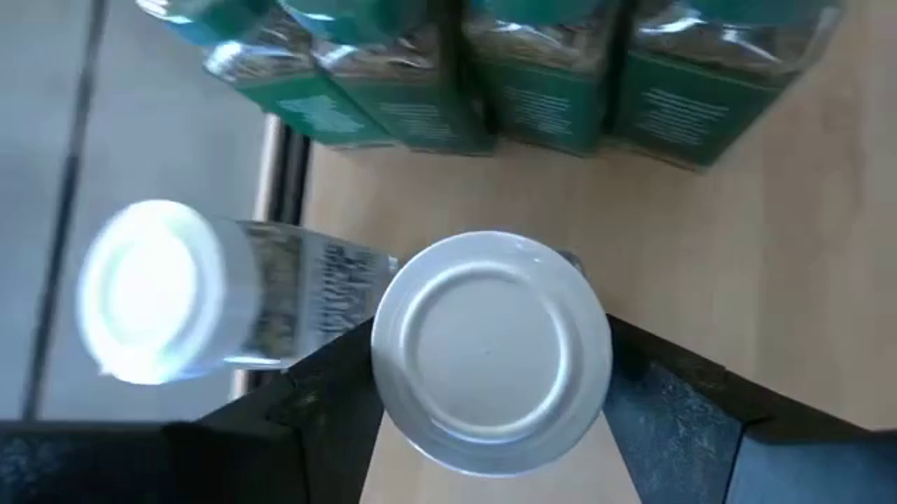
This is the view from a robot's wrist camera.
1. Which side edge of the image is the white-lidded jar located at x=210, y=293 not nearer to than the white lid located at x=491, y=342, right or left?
Right
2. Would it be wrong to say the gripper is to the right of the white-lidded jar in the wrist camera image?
No
